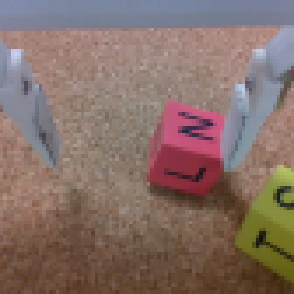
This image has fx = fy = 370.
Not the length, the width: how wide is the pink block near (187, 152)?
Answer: 3.1 centimeters.
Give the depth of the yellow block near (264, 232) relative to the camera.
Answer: 16.8 centimeters.
